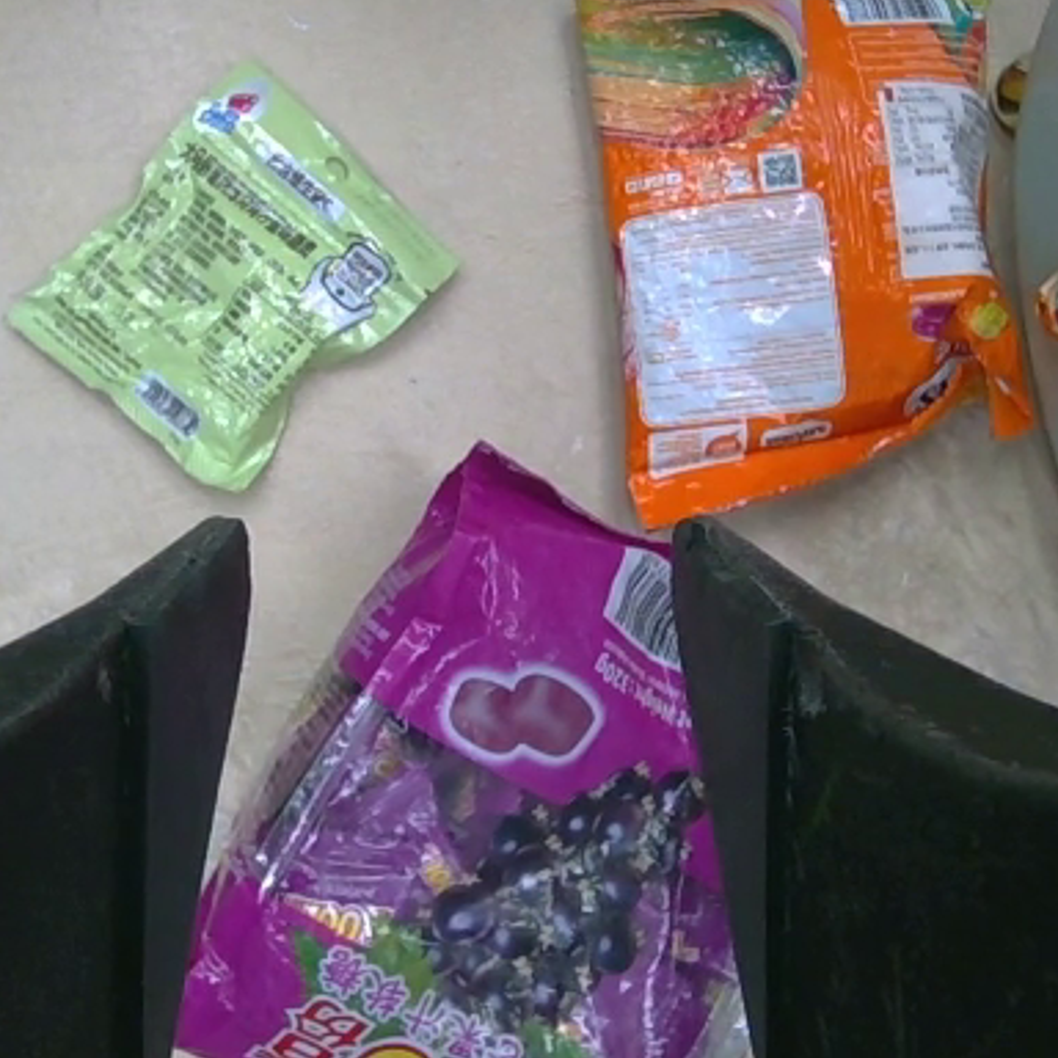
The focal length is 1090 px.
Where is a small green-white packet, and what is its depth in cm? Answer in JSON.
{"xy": [263, 257], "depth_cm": 31.2}
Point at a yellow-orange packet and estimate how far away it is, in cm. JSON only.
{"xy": [794, 139], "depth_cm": 31.3}
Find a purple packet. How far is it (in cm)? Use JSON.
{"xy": [464, 877], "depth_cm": 25.4}
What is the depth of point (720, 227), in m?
0.313
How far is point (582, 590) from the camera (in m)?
0.263
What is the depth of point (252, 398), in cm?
30.9
